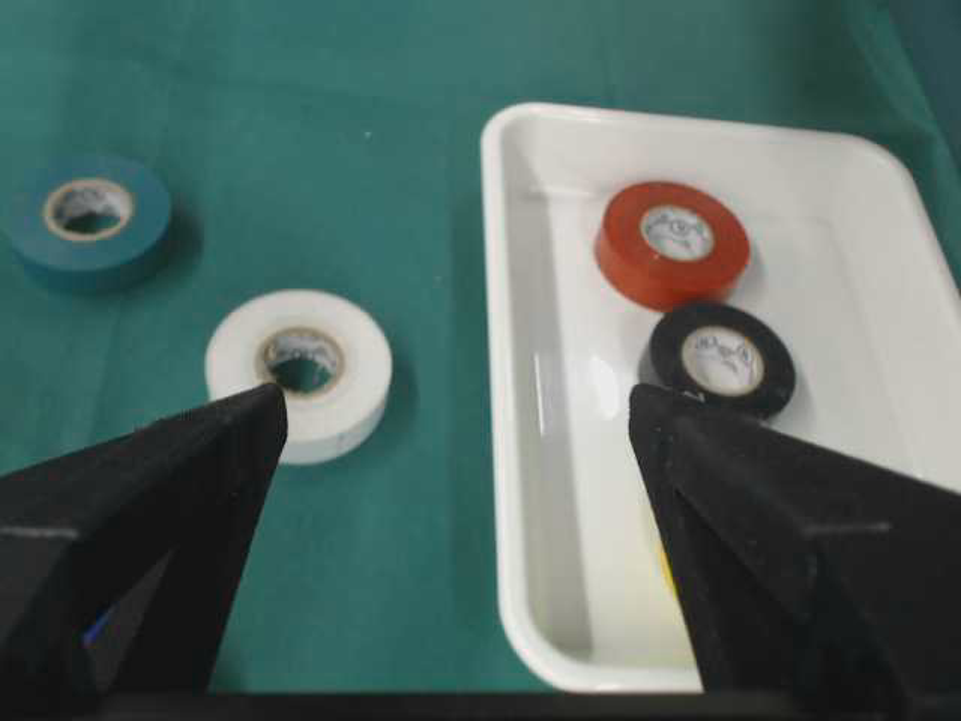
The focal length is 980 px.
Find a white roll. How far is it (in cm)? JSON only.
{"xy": [311, 338], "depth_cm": 41.4}
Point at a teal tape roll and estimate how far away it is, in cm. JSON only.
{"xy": [87, 221], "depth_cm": 44.7}
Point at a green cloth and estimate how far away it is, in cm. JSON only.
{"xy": [308, 128], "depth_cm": 50.6}
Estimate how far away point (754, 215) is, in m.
0.519
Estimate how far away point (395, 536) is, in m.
0.381
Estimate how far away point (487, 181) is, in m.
0.448
